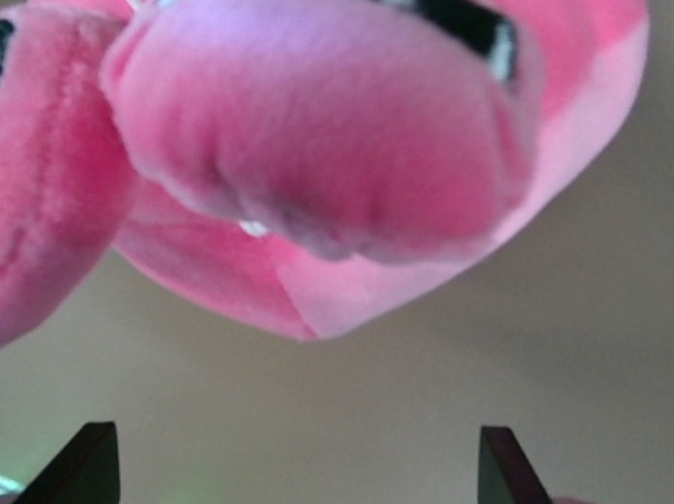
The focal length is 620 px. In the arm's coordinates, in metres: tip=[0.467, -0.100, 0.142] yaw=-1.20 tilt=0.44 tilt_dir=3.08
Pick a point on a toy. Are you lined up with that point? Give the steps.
Toy: pixel (340, 73)
Going straight down, the gripper lands at: (379, 195)
Gap right in the picture: about 0.019 m (measured in the arm's xy plane; from this camera angle, the point appears left of the landing spot)
Gap up in the picture: about 0.112 m
Picture right, in the arm's axes = (cos(yaw), sin(yaw)) = (cos(-1.20), sin(-1.20)) = (0.362, -0.932)
Picture up, in the arm's axes = (-sin(yaw), cos(yaw)) = (0.932, 0.362)
Move = gap right * picture right + gap up * picture up = 0.019 * (0.362, -0.932) + 0.112 * (0.932, 0.362) = (0.111, 0.023) m
Goal = tip + move = (0.467, -0.100) + (0.111, 0.023) = (0.578, -0.077) m
Length of the move = sqrt(0.111^2 + 0.023^2) = 0.113 m
Lined up (within 0.02 m)? 0.113 >= 0.02, so no
